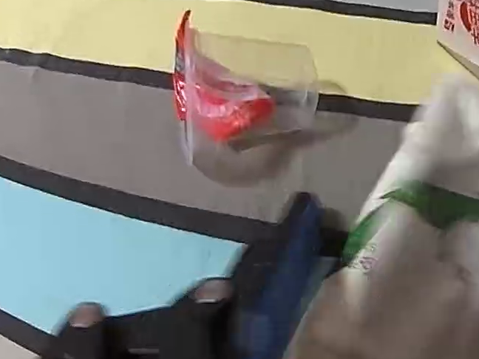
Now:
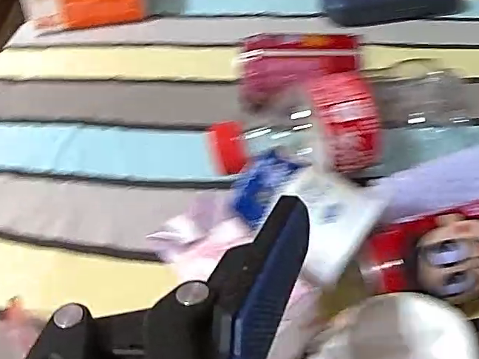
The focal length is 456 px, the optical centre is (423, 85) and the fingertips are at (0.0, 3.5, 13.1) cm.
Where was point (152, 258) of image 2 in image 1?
[383, 15]
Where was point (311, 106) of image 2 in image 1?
out of view
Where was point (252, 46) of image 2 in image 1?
out of view
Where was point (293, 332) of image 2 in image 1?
out of view
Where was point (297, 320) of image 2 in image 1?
out of view
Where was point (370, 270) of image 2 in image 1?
out of view
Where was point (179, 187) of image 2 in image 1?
out of view
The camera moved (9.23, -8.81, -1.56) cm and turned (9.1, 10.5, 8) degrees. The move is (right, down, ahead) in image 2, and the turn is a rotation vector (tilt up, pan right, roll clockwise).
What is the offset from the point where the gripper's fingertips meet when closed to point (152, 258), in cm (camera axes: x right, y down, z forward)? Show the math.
Match in image 1: (383, 15)
Lens distortion: too large to triangulate
Estimated depth ≈ 20.0 cm
Right of the camera ≈ -14.6 cm
Down from the camera ≈ 9.3 cm
Offset = (right, down, depth) − fingertips = (-14.6, 9.3, 20.0) − (0.0, 3.5, 13.1) = (-14.6, 5.8, 6.9) cm
Would the fingertips close on that exact spot? no
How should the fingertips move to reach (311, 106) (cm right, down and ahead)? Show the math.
Match in image 1: out of view, so can't triangulate
Estimated depth ≈ 23.9 cm
Right of the camera = (x − centre x) × depth / focal length = (311 − 423) × 23.9 / 456 = -5.9 cm
Down from the camera = (y − centre y) × depth / focal length = (106 − 85) × 23.9 / 456 = 1.1 cm
Offset = (right, down, depth) − fingertips = (-5.9, 1.1, 23.9) − (0.0, 3.5, 13.1) = (-5.9, -2.4, 10.8) cm
Would the fingertips close on that exact spot? no
